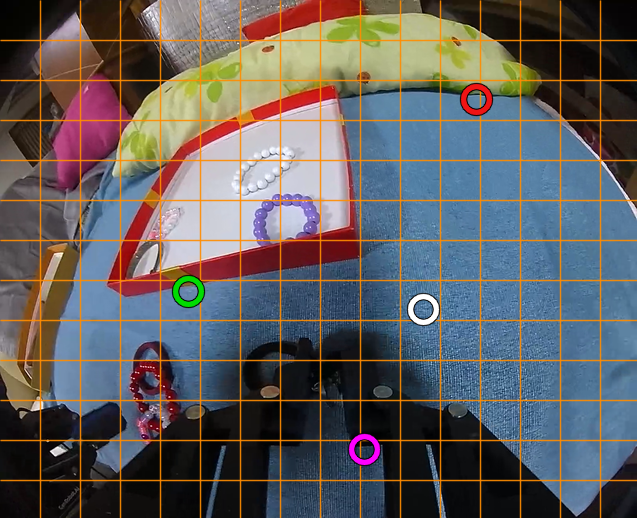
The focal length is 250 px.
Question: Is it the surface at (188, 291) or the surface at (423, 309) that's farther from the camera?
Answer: the surface at (188, 291)

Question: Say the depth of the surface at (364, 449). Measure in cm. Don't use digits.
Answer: ten centimetres

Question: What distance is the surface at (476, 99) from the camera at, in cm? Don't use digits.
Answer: twenty-three centimetres

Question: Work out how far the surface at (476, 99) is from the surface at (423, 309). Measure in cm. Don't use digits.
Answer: thirty-three centimetres

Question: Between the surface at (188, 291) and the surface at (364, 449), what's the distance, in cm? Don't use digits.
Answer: eighteen centimetres

